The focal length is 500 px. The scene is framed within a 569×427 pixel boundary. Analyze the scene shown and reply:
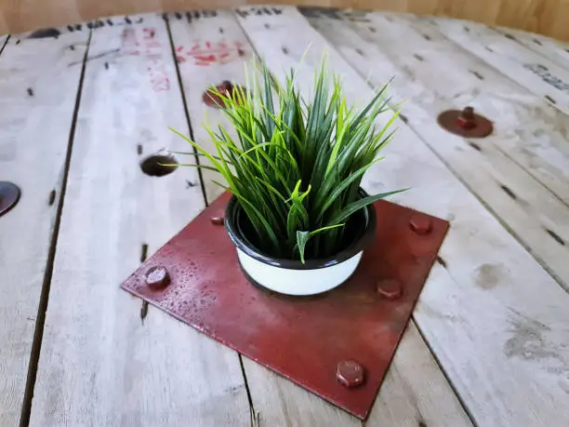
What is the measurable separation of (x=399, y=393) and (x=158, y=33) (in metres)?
0.98

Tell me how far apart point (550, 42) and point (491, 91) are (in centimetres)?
29

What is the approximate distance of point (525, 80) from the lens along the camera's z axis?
94cm

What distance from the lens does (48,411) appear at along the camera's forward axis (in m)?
0.45

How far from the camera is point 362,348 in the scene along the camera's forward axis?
1.62 feet

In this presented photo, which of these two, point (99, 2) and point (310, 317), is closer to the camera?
point (310, 317)

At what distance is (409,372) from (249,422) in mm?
159

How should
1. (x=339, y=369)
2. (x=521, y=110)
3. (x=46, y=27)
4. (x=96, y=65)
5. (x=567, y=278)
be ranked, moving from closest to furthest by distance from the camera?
(x=339, y=369) → (x=567, y=278) → (x=521, y=110) → (x=96, y=65) → (x=46, y=27)

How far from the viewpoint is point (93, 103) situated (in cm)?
90

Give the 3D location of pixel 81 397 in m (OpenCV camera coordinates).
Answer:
(-0.19, 0.17, 0.46)

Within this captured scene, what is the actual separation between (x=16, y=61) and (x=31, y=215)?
1.69ft

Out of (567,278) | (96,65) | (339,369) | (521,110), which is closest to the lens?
(339,369)

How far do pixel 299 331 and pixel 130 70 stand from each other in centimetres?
71

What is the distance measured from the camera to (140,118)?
2.82 ft

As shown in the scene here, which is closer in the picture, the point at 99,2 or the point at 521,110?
the point at 521,110

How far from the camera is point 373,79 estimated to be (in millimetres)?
957

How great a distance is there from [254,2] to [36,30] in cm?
55

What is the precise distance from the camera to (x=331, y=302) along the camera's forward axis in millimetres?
537

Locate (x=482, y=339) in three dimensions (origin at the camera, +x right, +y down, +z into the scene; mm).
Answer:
(201, 127, 505)

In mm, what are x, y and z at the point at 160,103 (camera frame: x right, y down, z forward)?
(-224, -198, 898)

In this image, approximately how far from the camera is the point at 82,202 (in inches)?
27.0

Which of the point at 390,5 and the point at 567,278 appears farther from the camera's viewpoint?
the point at 390,5

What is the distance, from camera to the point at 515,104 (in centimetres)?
87
